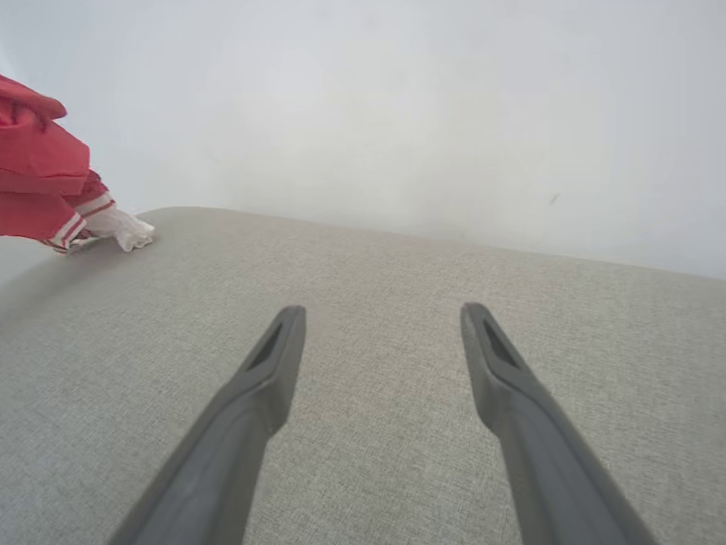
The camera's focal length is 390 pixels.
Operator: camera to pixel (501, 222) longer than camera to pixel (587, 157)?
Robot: yes
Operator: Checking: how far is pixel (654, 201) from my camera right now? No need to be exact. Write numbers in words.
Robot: forty-one centimetres
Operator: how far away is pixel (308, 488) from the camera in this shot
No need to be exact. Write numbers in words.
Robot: nineteen centimetres
